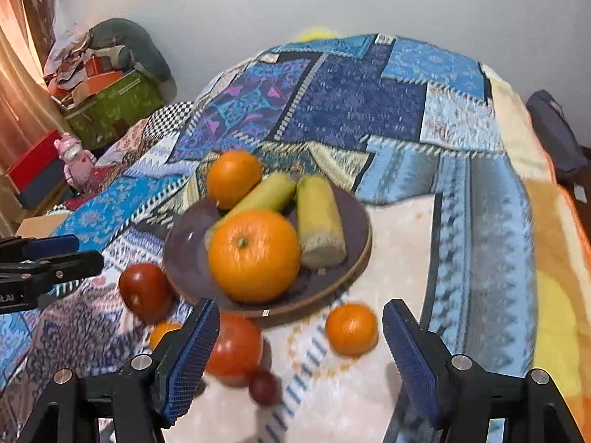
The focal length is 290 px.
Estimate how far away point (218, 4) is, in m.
1.058
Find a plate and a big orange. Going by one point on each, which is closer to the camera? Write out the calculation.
Plate: pixel (185, 255), depth: about 25.7 cm
Big orange: pixel (254, 253), depth: about 18.6 cm
Comparison: 18.6 < 25.7
Closer: big orange
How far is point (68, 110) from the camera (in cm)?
112.9
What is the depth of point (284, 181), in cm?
29.7
